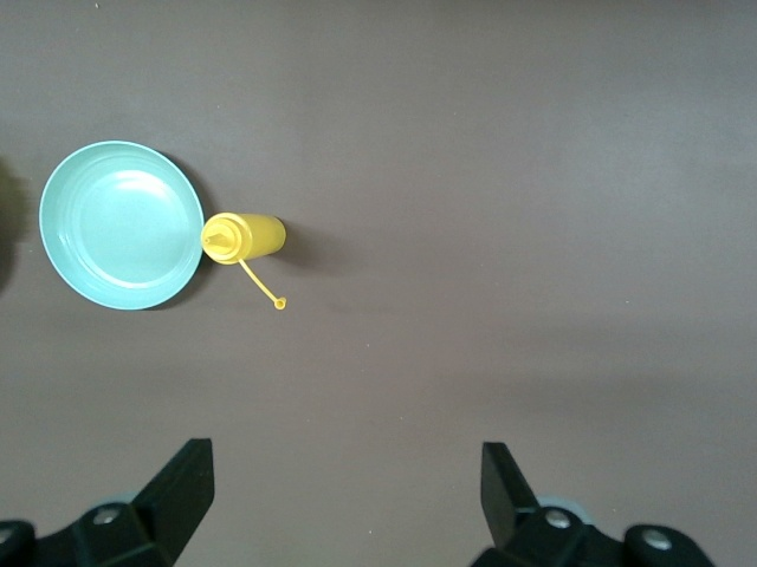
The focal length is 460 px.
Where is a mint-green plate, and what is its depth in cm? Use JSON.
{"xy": [122, 223], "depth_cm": 55.6}
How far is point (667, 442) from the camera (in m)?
0.582
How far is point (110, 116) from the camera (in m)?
0.543
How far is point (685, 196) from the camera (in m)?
0.535
